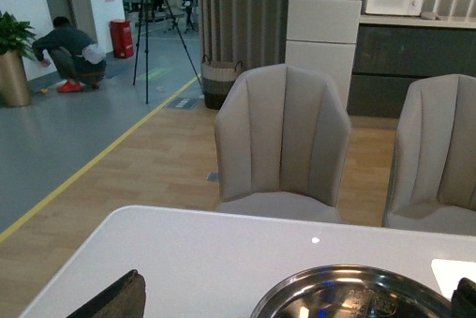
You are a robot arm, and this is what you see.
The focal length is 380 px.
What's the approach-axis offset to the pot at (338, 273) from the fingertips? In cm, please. 26.0 cm
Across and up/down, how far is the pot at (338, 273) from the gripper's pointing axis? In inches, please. right: 3.2 in / down: 8.4 in
